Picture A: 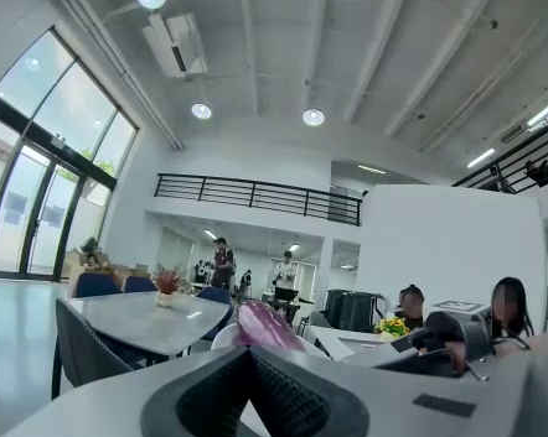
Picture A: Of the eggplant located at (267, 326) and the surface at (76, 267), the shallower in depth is the eggplant located at (267, 326).
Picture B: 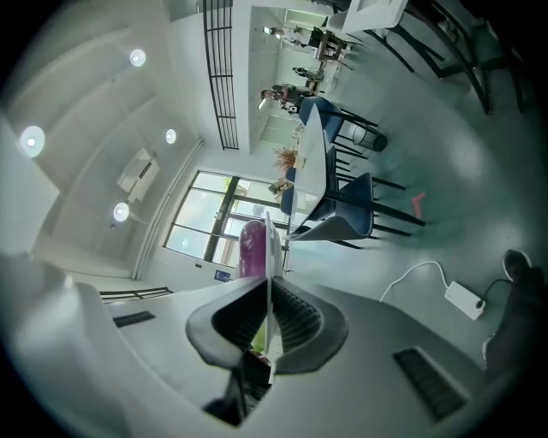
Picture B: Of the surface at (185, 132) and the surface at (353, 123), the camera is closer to the surface at (353, 123).
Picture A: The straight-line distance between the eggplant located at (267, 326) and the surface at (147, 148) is 6.19 m.
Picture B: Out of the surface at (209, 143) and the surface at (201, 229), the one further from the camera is the surface at (209, 143).
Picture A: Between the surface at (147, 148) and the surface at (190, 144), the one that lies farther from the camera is the surface at (190, 144).
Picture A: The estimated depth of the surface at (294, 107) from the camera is 5.68 m.
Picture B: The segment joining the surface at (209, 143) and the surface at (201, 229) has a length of 4.04 m.
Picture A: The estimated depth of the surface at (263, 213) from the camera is 5.01 m.
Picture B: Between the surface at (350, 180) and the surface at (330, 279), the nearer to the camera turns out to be the surface at (350, 180).
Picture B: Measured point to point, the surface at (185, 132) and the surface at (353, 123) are 6.53 m apart.
